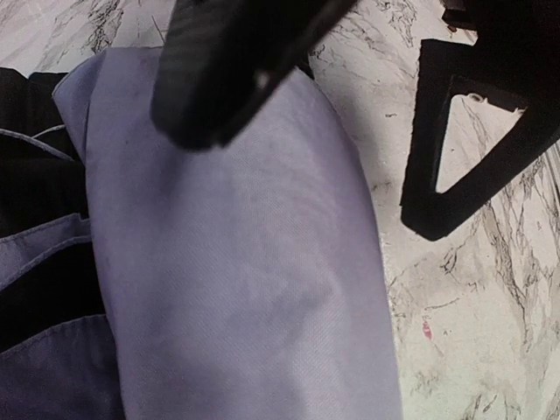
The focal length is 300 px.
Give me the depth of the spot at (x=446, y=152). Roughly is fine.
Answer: Around 0.15 metres.
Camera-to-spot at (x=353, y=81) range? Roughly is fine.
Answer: Approximately 0.15 metres.
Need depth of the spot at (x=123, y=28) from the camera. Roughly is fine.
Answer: Around 0.14 metres.
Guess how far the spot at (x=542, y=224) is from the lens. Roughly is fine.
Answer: 0.15 metres.
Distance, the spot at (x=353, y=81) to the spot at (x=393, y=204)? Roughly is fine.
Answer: Around 0.07 metres.
